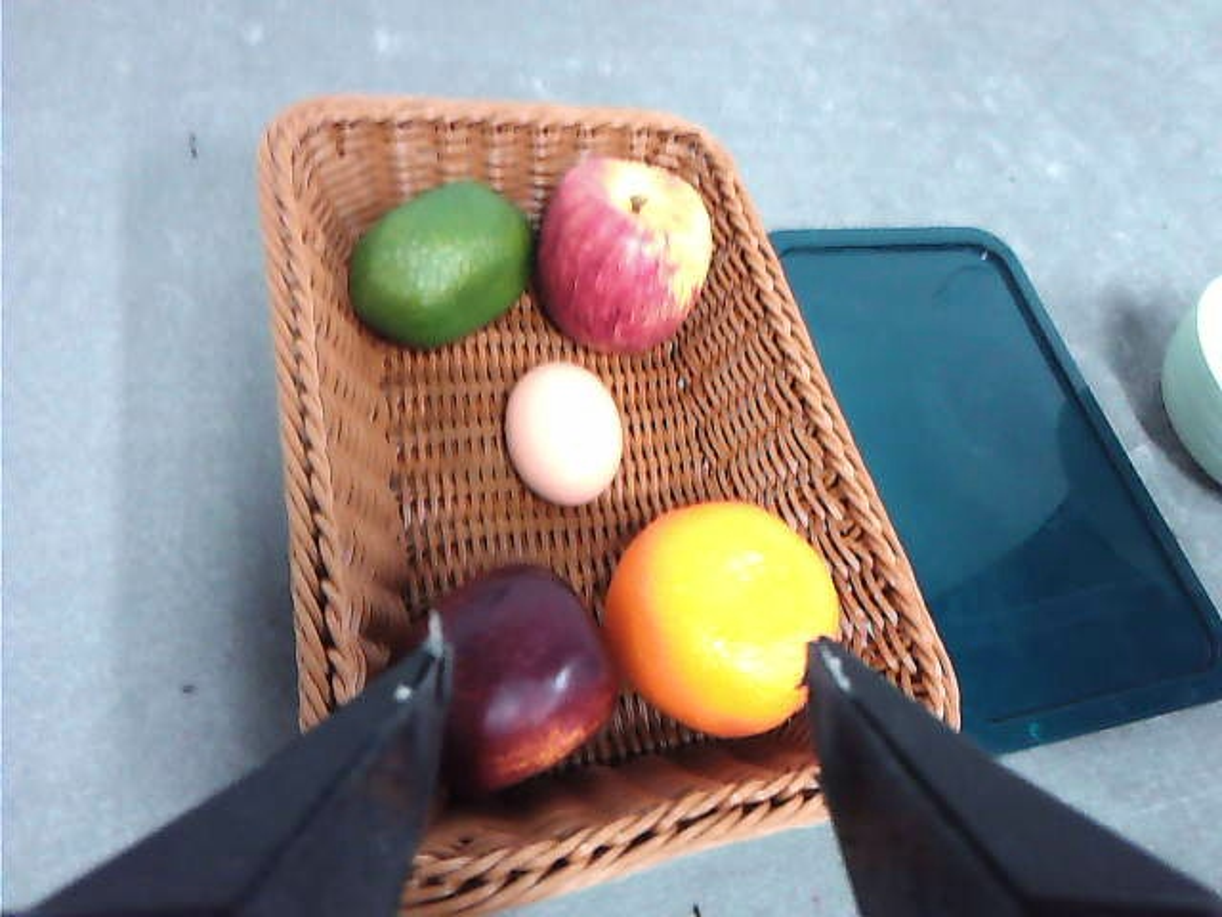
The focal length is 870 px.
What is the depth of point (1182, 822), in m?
0.351
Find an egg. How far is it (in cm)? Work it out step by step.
Location: (564, 434)
Edge pixels: (564, 362), (564, 505)
Apparent size = 505 - 362 = 143 px
True size ≈ 5.6 cm
Distance from the camera = focal length · true size / apparent size = 870 · 5.6 / 143 = 34.1 cm
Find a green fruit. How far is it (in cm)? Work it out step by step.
Location: (442, 262)
Edge pixels: (356, 312), (528, 217)
Apparent size = √((528 - 356)² + (312 - 217)²) = 196 px
True size ≈ 7.8 cm
Distance from the camera = focal length · true size / apparent size = 870 · 7.8 / 196 = 34.6 cm
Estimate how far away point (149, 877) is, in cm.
7.2
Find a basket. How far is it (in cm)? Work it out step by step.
Location: (325, 383)
Edge pixels: (281, 412), (836, 409)
Apparent size = √((836 - 281)² + (412 - 409)²) = 555 px
True size ≈ 19.7 cm
Distance from the camera = focal length · true size / apparent size = 870 · 19.7 / 555 = 30.9 cm
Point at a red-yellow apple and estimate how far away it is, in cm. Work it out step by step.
Location: (623, 251)
Edge pixels: (593, 346), (650, 164)
Apparent size = √((650 - 593)² + (346 - 164)²) = 191 px
True size ≈ 7.7 cm
Distance from the camera = focal length · true size / apparent size = 870 · 7.7 / 191 = 35.1 cm
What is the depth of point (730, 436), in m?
0.362
